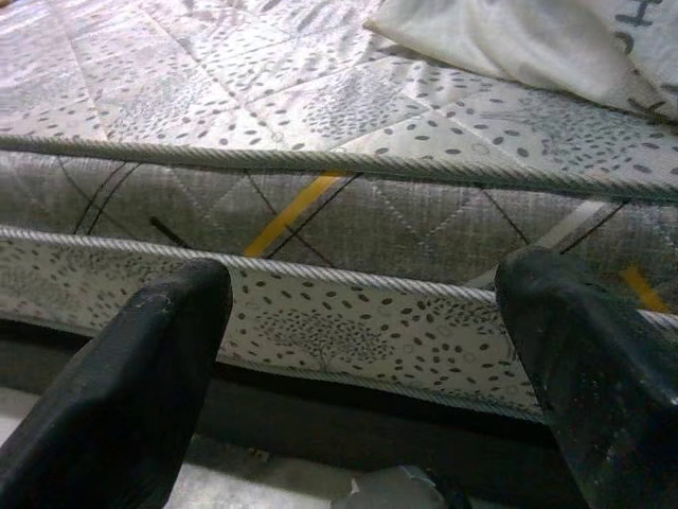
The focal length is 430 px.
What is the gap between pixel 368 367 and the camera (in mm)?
343

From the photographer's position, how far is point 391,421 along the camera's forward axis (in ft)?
1.27

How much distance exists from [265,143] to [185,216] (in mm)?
71

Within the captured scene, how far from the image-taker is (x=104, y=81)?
1.269 ft

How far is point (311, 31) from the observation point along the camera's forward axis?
42.8 centimetres

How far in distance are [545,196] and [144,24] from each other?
50.9 cm

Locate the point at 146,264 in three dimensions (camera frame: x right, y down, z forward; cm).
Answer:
(-14.1, 0.8, 31.3)

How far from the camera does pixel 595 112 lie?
10.54 inches

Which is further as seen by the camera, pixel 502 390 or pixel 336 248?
pixel 502 390

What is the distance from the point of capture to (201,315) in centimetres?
8.3

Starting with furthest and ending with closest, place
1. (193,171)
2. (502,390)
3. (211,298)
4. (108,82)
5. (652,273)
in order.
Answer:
(108,82) → (502,390) → (193,171) → (652,273) → (211,298)

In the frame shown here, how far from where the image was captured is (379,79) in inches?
13.00

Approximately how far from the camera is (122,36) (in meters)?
0.48

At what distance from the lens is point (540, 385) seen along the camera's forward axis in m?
0.08

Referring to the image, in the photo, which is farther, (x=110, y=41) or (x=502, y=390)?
(x=110, y=41)

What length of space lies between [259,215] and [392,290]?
95 mm

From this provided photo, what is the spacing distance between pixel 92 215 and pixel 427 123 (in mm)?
238

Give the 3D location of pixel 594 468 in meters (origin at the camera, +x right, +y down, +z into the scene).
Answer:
(0.039, 0.033, 0.066)

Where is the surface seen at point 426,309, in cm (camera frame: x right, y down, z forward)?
(5.4, 3.5, 27.2)

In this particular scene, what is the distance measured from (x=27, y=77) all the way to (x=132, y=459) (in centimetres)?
49.0

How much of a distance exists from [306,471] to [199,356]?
1.645 feet

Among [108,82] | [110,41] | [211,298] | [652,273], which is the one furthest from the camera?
[110,41]

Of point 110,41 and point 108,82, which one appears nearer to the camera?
point 108,82
